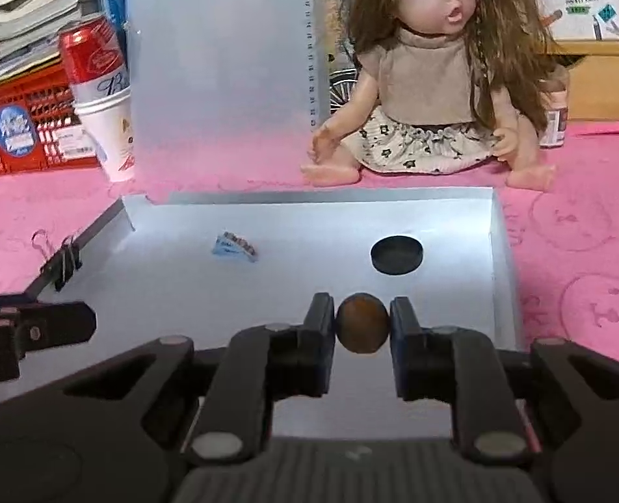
### Judging by depth only, is the brown nut-like ball @ x=362, y=322 nearer to the viewer than the black binder clip @ x=63, y=262?
Yep

### What's the z-distance of the blue hair clip @ x=235, y=246 from the camera?
Somewhere near 13.1 inches.

### Looking at this photo, what's the depth of the black round disc @ x=397, y=255?
Looks like 12.0 inches.

### Is the spot at pixel x=593, y=200 or the spot at pixel x=199, y=119 the nearer one?
Should be the spot at pixel x=593, y=200.

